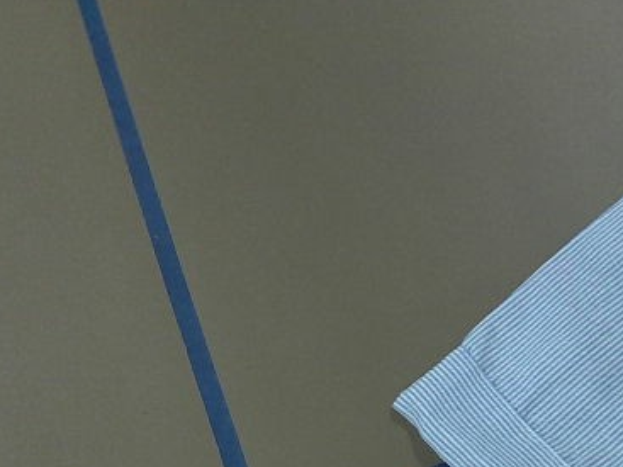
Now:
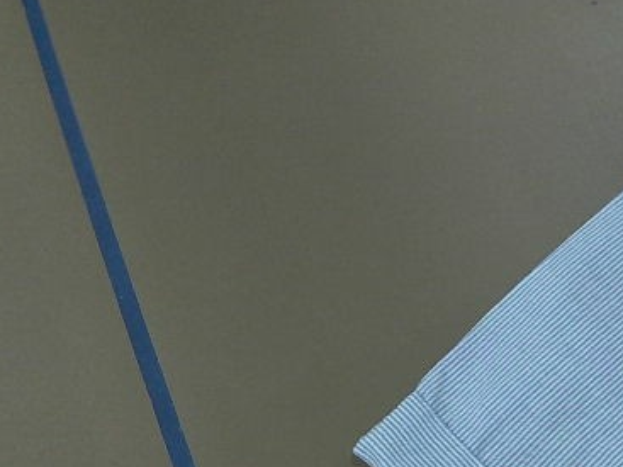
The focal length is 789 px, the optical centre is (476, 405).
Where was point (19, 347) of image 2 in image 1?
[45, 283]
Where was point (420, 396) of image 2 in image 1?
[466, 351]
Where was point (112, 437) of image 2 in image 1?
[143, 382]
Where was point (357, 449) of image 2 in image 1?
[397, 403]
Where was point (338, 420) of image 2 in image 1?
[381, 375]
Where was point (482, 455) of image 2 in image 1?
[530, 417]
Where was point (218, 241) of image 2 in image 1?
[257, 179]
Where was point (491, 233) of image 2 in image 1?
[548, 183]
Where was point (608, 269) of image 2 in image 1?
out of view
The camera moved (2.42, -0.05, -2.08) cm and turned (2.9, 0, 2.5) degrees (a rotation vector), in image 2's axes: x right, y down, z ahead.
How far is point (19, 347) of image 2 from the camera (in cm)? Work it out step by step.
In image 1: (45, 283)
Lens distortion: small
Without the rotation = (45, 283) rotated by (-2.9, 0, -2.5) degrees = (44, 342)
Shift in x = 44 - 19 = 25 px
Pixels from centre = 44 - 476 = -432 px
Depth = (focal length × move right - pixels from centre × move ahead) / shift = (789 × 2.42 - (-432) × (-2.08)) / 25 = (1909.38 - 898.56) / 25 = 1010.82 / 25 = 40.4 cm
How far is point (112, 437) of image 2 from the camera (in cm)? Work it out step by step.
In image 1: (143, 382)
Lens distortion: small
Without the rotation = (143, 382) rotated by (-2.9, 0, -2.5) degrees = (143, 436)
Shift in x = 143 - 112 = 31 px
Pixels from centre = 143 - 476 = -333 px
Depth = (focal length × move right - pixels from centre × move ahead) / shift = (789 × 2.42 - (-333) × (-2.08)) / 31 = (1909.38 - 692.64) / 31 = 1216.74 / 31 = 39.2 cm
